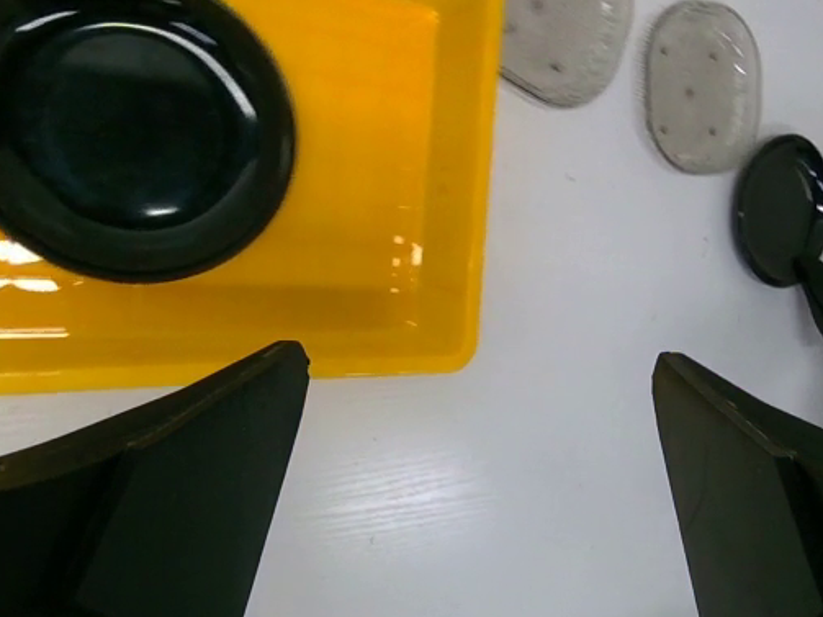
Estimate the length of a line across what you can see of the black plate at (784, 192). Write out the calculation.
Physical size ≈ 14.7 cm
Edge pixels: (783, 136), (783, 285)
Size in pixels = 285 - 136 = 149 px
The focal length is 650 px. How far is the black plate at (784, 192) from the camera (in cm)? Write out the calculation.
Depth = focal length * physical size / size in pixels = 650 * 14.7 / 149 = 64.1 cm
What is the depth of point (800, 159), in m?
0.644
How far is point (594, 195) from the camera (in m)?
0.517
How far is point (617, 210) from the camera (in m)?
0.532
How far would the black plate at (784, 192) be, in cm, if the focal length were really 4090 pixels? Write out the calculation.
Depth = focal length * physical size / size in pixels = 4090 * 14.7 / 149 = 403.5 cm
